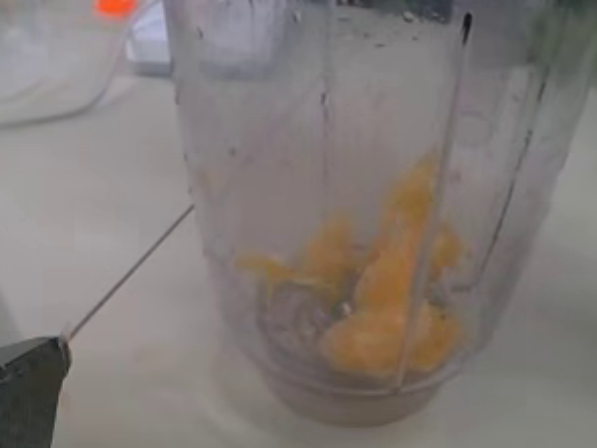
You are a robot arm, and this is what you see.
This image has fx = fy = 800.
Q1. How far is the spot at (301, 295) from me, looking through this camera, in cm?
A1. It's about 23.5 centimeters away.

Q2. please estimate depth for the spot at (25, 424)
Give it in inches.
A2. 3.2 inches from the camera.

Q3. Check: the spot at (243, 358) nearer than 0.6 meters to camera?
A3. yes

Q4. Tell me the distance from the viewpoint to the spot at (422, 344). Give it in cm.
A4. Roughly 24.7 centimeters from the viewpoint.

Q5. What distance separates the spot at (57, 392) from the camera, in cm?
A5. It's roughly 9.5 centimeters from the lens.

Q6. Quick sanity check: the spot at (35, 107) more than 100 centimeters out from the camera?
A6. no

